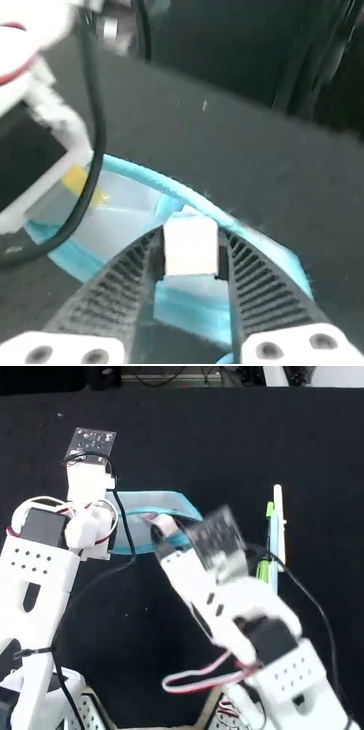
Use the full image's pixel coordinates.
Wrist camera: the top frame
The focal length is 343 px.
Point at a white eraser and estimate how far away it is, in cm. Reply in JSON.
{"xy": [190, 255], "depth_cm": 12.0}
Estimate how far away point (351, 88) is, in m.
1.573
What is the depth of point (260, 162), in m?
0.399
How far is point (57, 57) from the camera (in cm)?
51.8
